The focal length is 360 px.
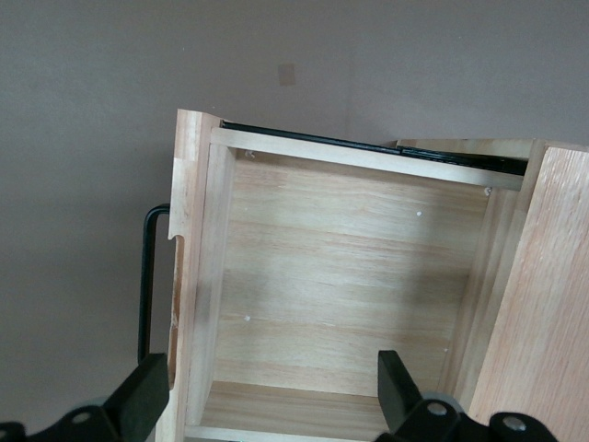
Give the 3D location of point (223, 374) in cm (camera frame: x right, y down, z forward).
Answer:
(-8.3, 16.6, 40.0)

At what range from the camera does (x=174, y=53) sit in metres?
0.518

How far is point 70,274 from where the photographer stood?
1.918 feet

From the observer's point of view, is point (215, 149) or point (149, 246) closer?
point (215, 149)

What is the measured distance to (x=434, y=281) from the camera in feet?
1.259

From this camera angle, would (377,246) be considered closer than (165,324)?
Yes

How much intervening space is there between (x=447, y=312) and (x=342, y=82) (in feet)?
1.172

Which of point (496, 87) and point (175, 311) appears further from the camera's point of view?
point (496, 87)

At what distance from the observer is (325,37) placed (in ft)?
1.711

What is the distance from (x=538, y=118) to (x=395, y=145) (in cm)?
23.2

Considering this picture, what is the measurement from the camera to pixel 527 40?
534 mm

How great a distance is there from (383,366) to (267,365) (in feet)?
0.950

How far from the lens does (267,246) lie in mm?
366

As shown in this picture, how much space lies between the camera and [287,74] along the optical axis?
0.531 m

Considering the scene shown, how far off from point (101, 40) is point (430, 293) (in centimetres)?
55.8

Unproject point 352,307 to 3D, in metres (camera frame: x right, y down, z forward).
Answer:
(0.059, 0.087, 0.387)

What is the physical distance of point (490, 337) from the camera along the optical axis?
0.270 meters

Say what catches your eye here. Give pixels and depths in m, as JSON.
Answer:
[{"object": "black handle", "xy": [146, 281], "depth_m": 0.316}]
